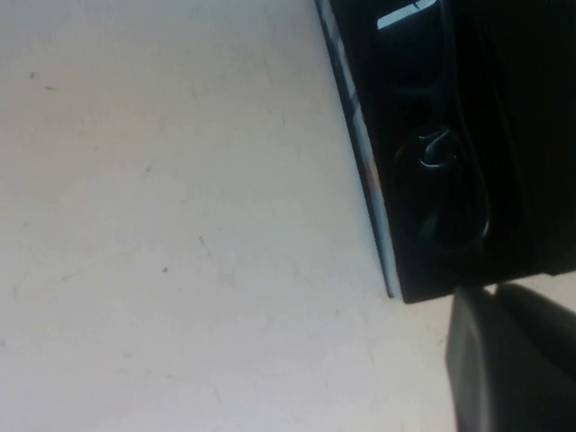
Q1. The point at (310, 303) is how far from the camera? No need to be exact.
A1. 275 mm

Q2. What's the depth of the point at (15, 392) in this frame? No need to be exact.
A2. 283 mm

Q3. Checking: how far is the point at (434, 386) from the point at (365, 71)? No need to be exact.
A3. 159 mm

